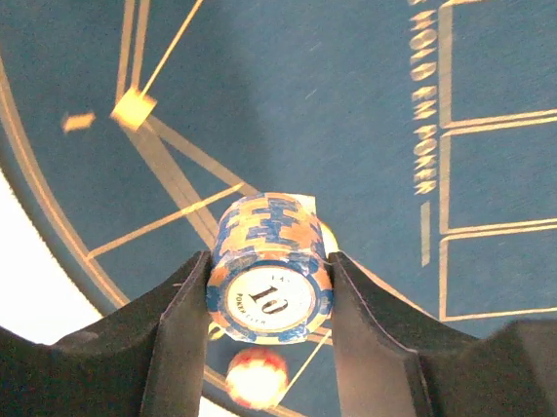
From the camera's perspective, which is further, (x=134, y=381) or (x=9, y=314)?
(x=9, y=314)

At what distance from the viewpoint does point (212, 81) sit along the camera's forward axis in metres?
0.215

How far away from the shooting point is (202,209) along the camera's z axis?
245 mm

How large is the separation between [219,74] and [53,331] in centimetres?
21.5

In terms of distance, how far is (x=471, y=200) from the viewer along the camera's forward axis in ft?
0.765

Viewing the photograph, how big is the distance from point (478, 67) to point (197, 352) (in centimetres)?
18.7

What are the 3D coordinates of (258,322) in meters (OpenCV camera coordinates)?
(-0.006, 0.036, 0.133)

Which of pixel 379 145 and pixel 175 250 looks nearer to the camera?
pixel 379 145

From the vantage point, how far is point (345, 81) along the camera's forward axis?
8.32 inches

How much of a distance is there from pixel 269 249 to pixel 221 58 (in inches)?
5.00

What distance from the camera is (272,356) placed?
0.280 meters

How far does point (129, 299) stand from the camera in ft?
0.899

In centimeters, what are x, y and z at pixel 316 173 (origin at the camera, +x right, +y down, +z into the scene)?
(2.1, -1.9, 23.2)

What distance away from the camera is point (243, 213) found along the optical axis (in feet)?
0.461

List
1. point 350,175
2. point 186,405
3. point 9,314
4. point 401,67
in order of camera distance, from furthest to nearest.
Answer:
point 9,314 → point 350,175 → point 401,67 → point 186,405

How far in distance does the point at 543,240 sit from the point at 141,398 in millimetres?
248

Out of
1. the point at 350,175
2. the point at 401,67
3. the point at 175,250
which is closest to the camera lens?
the point at 401,67

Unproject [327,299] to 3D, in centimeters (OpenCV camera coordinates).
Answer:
(1.5, 2.8, 13.0)

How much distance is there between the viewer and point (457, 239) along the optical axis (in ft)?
0.800

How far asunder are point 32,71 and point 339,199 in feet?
0.584

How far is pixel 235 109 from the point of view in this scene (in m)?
0.220

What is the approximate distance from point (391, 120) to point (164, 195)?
133mm
